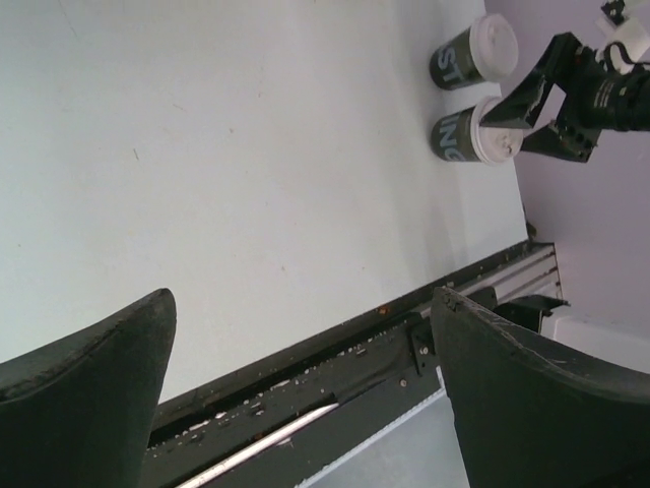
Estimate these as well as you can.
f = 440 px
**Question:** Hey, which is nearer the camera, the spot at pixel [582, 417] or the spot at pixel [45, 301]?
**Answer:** spot at pixel [582, 417]

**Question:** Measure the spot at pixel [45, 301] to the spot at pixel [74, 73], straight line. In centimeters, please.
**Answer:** 20.3

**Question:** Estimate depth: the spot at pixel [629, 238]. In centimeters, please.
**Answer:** 73.7

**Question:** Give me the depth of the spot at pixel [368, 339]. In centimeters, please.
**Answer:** 56.7

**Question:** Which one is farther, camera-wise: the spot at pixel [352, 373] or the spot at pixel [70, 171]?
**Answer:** spot at pixel [352, 373]

